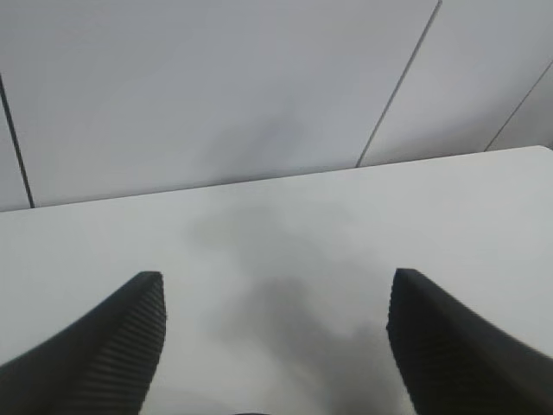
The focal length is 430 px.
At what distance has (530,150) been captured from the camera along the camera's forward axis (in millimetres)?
701

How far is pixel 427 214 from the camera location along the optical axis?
1.789 feet

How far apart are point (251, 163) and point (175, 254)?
15.6 centimetres

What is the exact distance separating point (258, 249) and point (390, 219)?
17.7cm

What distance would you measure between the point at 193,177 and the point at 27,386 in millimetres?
446

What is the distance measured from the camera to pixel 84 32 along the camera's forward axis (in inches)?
12.94

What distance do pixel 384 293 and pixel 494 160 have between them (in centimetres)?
34.4

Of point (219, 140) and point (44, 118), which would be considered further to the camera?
point (219, 140)

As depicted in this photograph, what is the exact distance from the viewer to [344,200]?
53.4cm

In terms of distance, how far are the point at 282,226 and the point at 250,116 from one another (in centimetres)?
12.8

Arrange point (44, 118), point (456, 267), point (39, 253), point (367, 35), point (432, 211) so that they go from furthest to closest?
1. point (432, 211)
2. point (456, 267)
3. point (367, 35)
4. point (39, 253)
5. point (44, 118)

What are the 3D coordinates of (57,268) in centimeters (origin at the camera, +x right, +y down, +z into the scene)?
(-19.9, 7.3, 39.5)

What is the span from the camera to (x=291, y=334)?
1.304 ft

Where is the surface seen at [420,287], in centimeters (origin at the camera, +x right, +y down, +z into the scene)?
(3.5, 2.4, 10.3)

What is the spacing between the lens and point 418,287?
0.103 metres

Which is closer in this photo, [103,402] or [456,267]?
[103,402]

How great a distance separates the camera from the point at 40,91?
13.76 inches

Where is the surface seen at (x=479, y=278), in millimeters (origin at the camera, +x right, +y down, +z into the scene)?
(233, 102, 488)

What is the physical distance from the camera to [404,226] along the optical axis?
0.523 m

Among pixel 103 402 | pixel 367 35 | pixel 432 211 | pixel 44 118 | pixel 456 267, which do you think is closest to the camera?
pixel 103 402

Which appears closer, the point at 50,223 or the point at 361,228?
the point at 50,223

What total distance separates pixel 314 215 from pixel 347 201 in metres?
0.054

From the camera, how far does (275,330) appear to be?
396 millimetres
